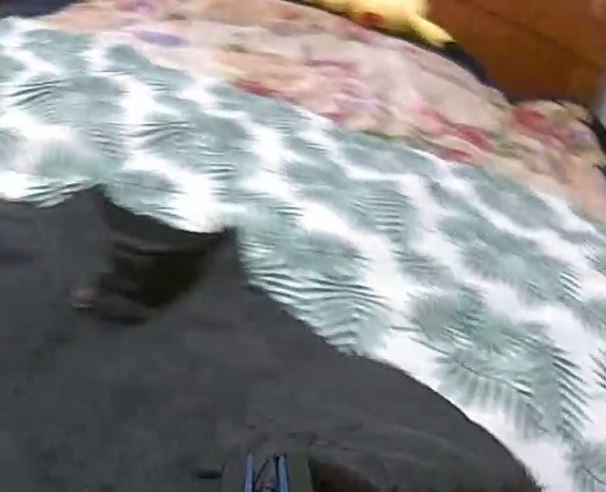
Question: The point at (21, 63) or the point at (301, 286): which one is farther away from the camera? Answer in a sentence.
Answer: I think the point at (21, 63).

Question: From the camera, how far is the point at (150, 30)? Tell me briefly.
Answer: Close to 1.080 m.

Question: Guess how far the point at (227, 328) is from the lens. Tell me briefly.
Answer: Maybe 0.402 m.

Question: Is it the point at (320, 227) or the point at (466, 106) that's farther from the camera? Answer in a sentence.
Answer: The point at (466, 106), it's more distant.

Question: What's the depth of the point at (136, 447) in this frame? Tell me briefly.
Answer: Estimated at 0.307 m.

